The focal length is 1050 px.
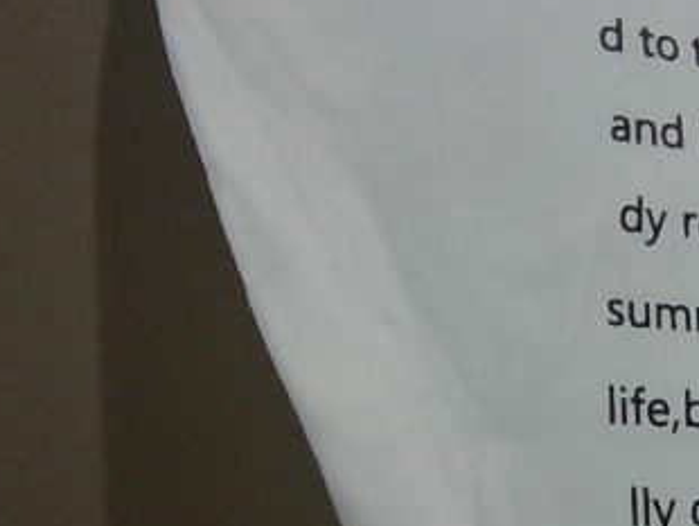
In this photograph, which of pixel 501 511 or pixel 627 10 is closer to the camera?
pixel 501 511

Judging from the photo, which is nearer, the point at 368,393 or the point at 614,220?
the point at 368,393

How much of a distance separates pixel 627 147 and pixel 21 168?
133mm

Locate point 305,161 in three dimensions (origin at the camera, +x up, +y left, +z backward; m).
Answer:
(0.021, 0.009, -0.223)

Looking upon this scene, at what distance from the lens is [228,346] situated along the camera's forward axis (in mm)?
211

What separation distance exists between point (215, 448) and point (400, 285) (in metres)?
0.05

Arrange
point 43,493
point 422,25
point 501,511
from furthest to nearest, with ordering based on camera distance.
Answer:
point 422,25, point 501,511, point 43,493

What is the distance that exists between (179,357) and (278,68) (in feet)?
0.21

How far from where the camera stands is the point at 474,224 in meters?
0.23

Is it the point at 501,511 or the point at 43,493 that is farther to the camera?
the point at 501,511

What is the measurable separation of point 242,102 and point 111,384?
63 millimetres

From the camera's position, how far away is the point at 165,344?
0.682 feet

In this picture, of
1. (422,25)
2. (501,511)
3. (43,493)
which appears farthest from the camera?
(422,25)

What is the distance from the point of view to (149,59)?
0.22 meters

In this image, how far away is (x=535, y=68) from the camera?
24.4 cm

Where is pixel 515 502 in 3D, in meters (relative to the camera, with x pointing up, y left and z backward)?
(-0.051, -0.035, -0.218)

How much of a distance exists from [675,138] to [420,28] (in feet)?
0.22

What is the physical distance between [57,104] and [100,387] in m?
0.06

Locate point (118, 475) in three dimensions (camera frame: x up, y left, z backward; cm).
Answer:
(-4.0, 4.3, -20.0)

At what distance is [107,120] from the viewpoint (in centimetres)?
21.5

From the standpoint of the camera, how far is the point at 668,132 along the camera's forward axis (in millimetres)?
251

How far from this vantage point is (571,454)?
0.22 metres

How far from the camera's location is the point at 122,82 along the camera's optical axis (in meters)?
0.22
